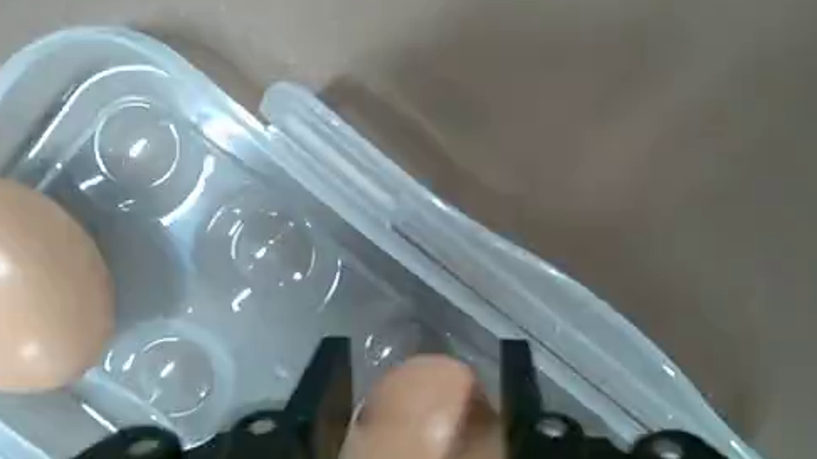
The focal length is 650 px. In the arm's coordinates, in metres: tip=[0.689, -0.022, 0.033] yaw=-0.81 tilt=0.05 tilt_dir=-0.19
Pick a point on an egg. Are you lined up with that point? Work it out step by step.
Egg: at (15, 284)
Going straight down, the gripper lands at: (427, 372)
Gap right in the picture: about -0.094 m
Gap up in the picture: about 0.023 m
Picture right, in the arm's axes = (cos(yaw), sin(yaw)) = (cos(-0.81), sin(-0.81)) = (0.689, -0.724)
Picture up, in the arm's axes = (-sin(yaw), cos(yaw)) = (0.724, 0.689)
Move = gap right * picture right + gap up * picture up = -0.094 * (0.689, -0.724) + 0.023 * (0.724, 0.689) = (-0.048, 0.084) m
Target = tip + move = (0.689, -0.022) + (-0.048, 0.084) = (0.641, 0.062) m
Length of the move = sqrt((-0.048)^2 + 0.084^2) = 0.097 m
Lined up (within 0.02 m)? 0.097 >= 0.02, so no
